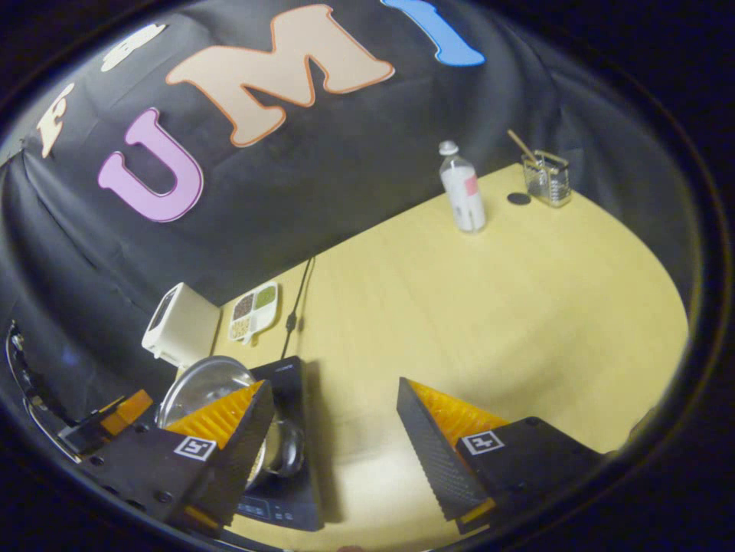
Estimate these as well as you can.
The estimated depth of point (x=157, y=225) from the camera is 465 mm.
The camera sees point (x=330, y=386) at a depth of 355 mm.
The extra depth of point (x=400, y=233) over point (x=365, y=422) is 275 mm.
